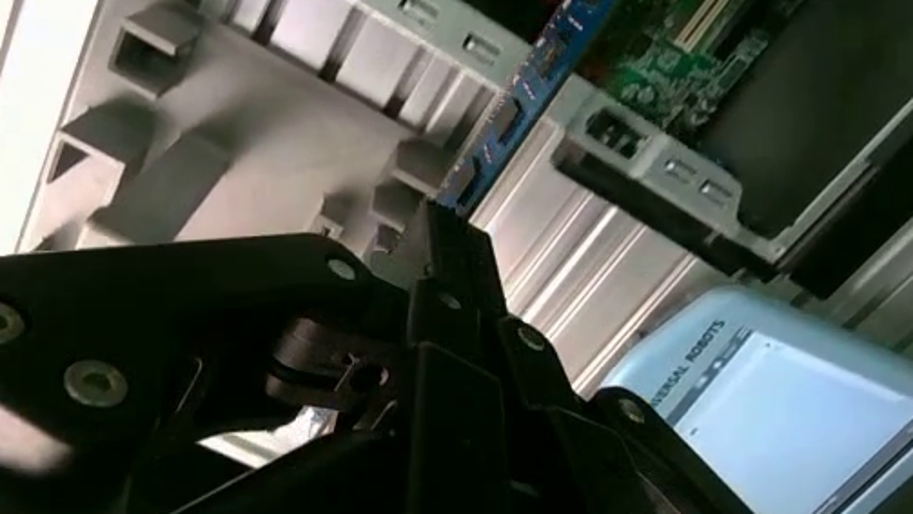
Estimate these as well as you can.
Query: Tell me how wide the grey holder block at [157, 37] is.
[1] 12.5 centimetres
[2] 7.0 centimetres
[3] 3.9 centimetres
[4] 22.3 centimetres
Result: [3]
